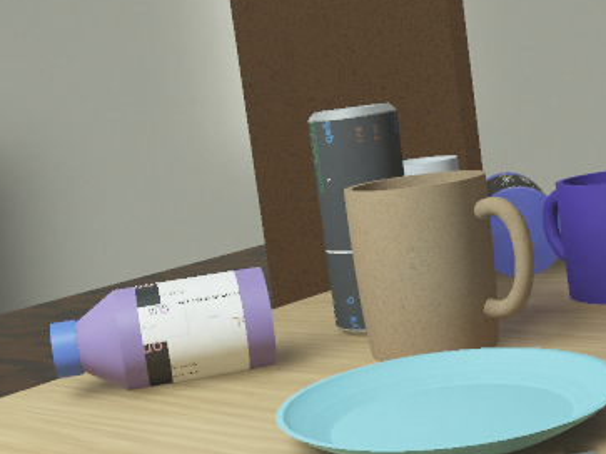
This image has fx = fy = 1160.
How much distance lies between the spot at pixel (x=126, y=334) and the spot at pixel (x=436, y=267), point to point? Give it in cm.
around 17 centimetres
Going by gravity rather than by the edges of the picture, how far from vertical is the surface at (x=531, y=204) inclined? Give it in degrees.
around 0°
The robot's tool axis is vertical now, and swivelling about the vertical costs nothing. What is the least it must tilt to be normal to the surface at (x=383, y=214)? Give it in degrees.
around 90°
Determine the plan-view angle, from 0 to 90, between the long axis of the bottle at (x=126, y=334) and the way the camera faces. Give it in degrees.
around 82°
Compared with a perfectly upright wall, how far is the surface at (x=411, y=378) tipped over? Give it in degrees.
around 61°
